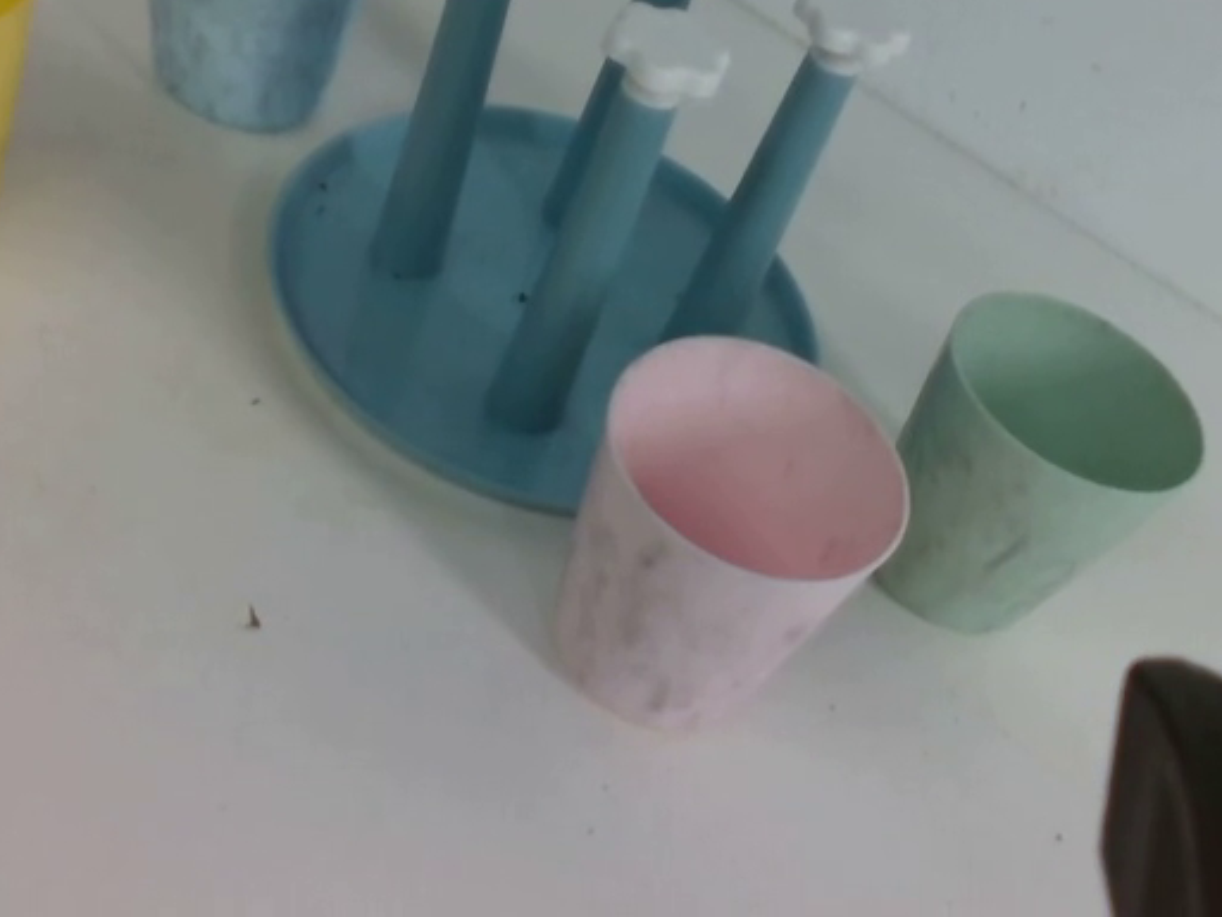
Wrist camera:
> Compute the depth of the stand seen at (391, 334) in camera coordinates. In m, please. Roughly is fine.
Roughly 0.45 m.
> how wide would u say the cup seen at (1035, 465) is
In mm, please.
69 mm or so.
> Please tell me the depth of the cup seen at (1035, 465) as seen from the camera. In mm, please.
Maybe 382 mm.
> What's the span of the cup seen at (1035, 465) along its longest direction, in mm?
Maybe 104 mm.
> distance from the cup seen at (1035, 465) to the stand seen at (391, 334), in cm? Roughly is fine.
20 cm
